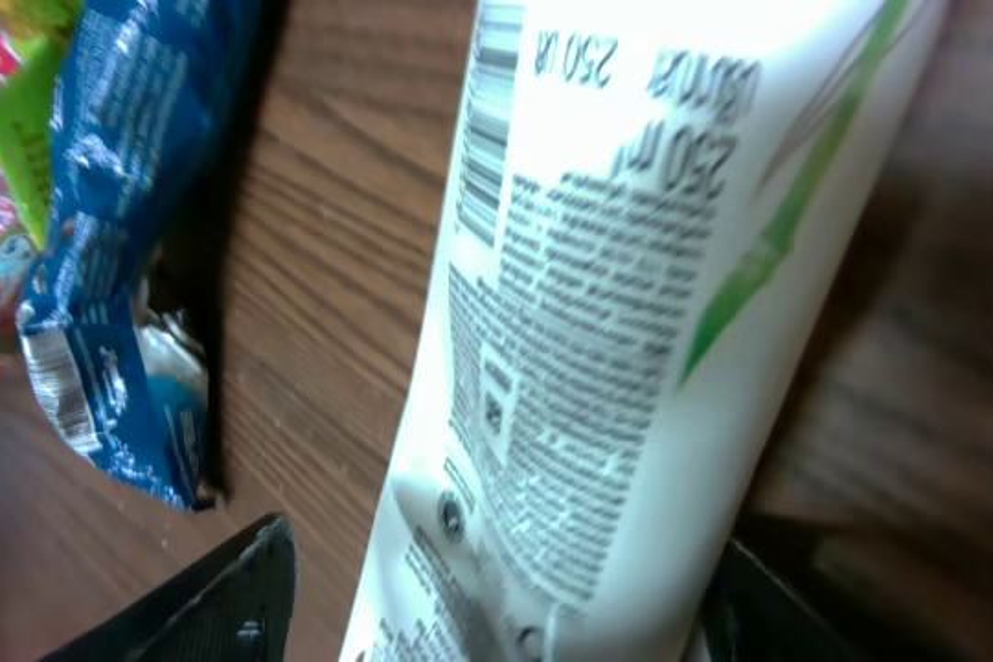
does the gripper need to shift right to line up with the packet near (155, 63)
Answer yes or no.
no
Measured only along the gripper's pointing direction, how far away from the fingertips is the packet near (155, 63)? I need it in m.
0.076 metres
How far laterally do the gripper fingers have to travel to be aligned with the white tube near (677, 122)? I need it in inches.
0.6 inches to the right
